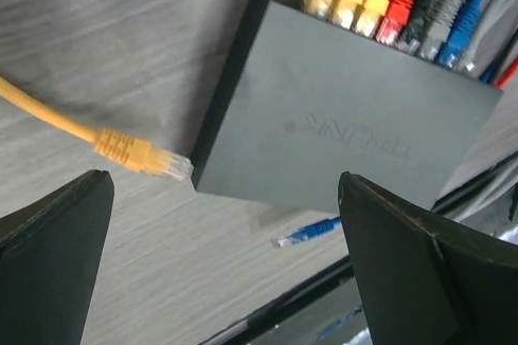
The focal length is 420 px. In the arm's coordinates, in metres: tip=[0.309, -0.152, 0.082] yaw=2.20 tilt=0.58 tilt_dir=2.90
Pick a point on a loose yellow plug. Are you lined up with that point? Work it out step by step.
Loose yellow plug: at (143, 153)
Spot straight below the gripper: (159, 99)
Error right in the image ≈ -0.016 m
Error up in the image ≈ -0.014 m
Image right, in the arm's axes = (cos(yaw), sin(yaw)) = (cos(2.20), sin(2.20)) = (-0.589, 0.808)
Image up, in the arm's axes = (-sin(yaw), cos(yaw)) = (-0.808, -0.589)
Move = error right × image right + error up × image up = -0.016 × (-0.589, 0.808) + (-0.014) × (-0.808, -0.589) = (0.021, -0.005) m
New position = tip + move = (0.309, -0.152) + (0.021, -0.005) = (0.330, -0.157) m
Distance to move = √(0.021² + (-0.005)²) = 0.022 m
Lined up (within 0.02 m)? 0.022 ≥ 0.02, so no
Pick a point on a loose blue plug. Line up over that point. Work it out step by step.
Loose blue plug: at (307, 233)
Spot straight below the gripper: (159, 99)
Error right in the image ≈ 0.089 m
Error up in the image ≈ -0.112 m
Image right, in the arm's axes = (cos(yaw), sin(yaw)) = (cos(2.20), sin(2.20)) = (-0.589, 0.808)
Image up, in the arm's axes = (-sin(yaw), cos(yaw)) = (-0.808, -0.589)
Move = error right × image right + error up × image up = 0.089 × (-0.589, 0.808) + (-0.112) × (-0.808, -0.589) = (0.038, 0.138) m
New position = tip + move = (0.309, -0.152) + (0.038, 0.138) = (0.347, -0.014) m
Distance to move = √(0.038² + 0.138²) = 0.143 m
Lined up before the move (within 0.02 m)? 0.143 ≥ 0.02, so no
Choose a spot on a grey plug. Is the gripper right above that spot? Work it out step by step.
Grey plug: at (439, 16)
Spot straight below the gripper: (159, 99)
Error right in the image ≈ 0.144 m
Error up in the image ≈ 0.033 m
Image right, in the arm's axes = (cos(yaw), sin(yaw)) = (cos(2.20), sin(2.20)) = (-0.589, 0.808)
Image up, in the arm's axes = (-sin(yaw), cos(yaw)) = (-0.808, -0.589)
Move = error right × image right + error up × image up = 0.144 × (-0.589, 0.808) + 0.033 × (-0.808, -0.589) = (-0.111, 0.097) m
New position = tip + move = (0.309, -0.152) + (-0.111, 0.097) = (0.198, -0.055) m
Distance to move = √((-0.111)² + 0.097²) = 0.147 m
Lined up (within 0.02 m)? 0.147 ≥ 0.02, so no
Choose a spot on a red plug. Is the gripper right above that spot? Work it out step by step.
Red plug: at (399, 1)
Spot straight below the gripper: (159, 99)
Error right in the image ≈ 0.116 m
Error up in the image ≈ 0.043 m
Image right, in the arm's axes = (cos(yaw), sin(yaw)) = (cos(2.20), sin(2.20)) = (-0.589, 0.808)
Image up, in the arm's axes = (-sin(yaw), cos(yaw)) = (-0.808, -0.589)
Move = error right × image right + error up × image up = 0.116 × (-0.589, 0.808) + 0.043 × (-0.808, -0.589) = (-0.103, 0.068) m
New position = tip + move = (0.309, -0.152) + (-0.103, 0.068) = (0.206, -0.084) m
Distance to move = √((-0.103)² + 0.068²) = 0.123 m
Lined up (within 0.02 m)? 0.123 ≥ 0.02, so no
